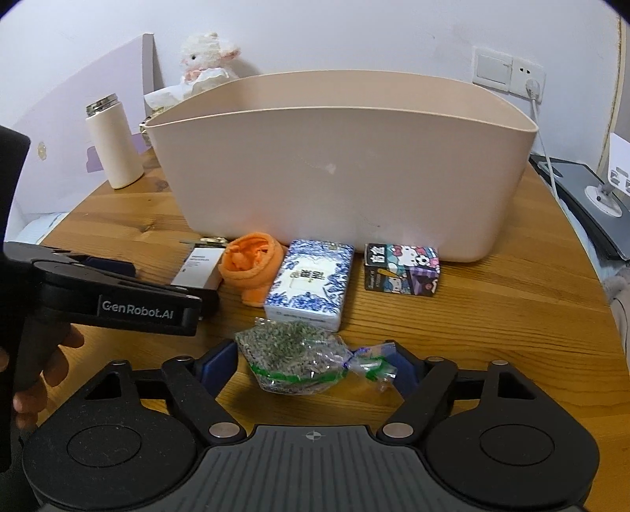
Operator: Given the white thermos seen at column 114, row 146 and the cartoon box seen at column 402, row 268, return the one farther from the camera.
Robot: the white thermos
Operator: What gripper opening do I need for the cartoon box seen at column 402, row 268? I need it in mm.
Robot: ~34mm
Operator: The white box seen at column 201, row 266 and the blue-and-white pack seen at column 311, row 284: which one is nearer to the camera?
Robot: the blue-and-white pack
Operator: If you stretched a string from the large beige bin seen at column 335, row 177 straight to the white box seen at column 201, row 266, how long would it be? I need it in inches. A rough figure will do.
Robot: ~5in
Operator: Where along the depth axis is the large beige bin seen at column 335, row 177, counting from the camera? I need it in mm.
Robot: ~172mm
